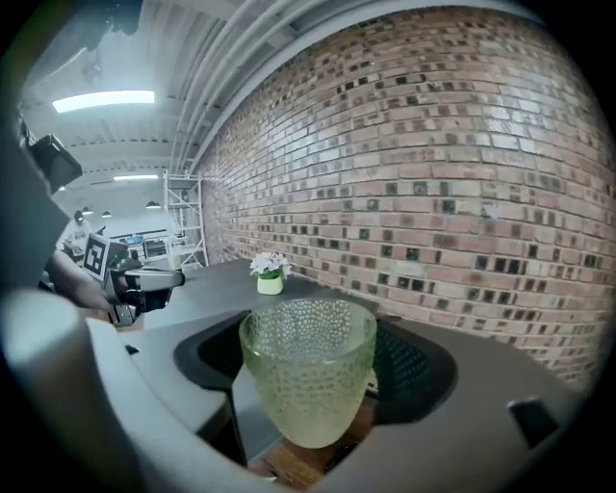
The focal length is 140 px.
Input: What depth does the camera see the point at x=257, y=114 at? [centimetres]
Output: 93.2
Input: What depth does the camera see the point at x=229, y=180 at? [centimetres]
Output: 135.3
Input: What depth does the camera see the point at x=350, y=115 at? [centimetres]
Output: 51.8
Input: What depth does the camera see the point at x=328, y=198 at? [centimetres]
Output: 66.9
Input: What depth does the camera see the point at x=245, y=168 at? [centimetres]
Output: 110.9
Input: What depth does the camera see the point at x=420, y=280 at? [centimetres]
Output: 46.5
